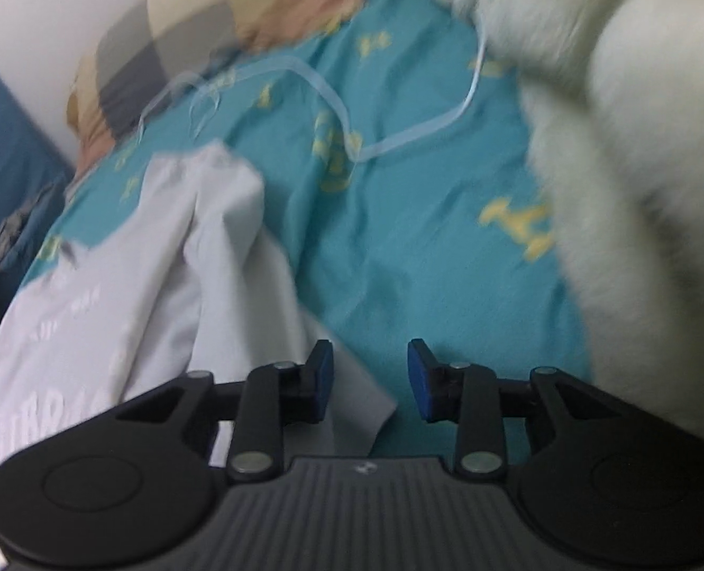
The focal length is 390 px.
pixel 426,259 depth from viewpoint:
197 mm
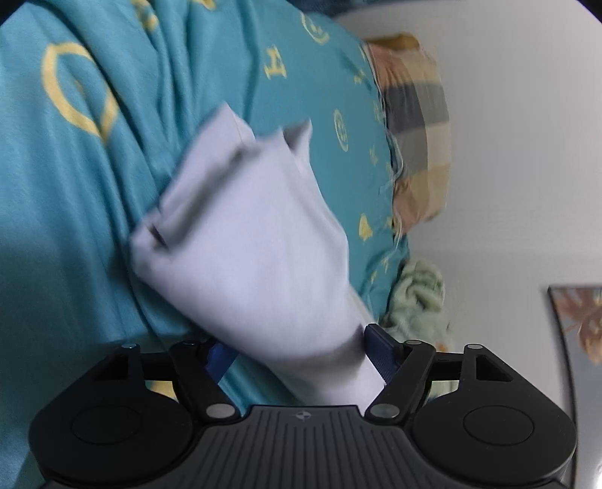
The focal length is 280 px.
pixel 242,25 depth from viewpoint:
177 mm
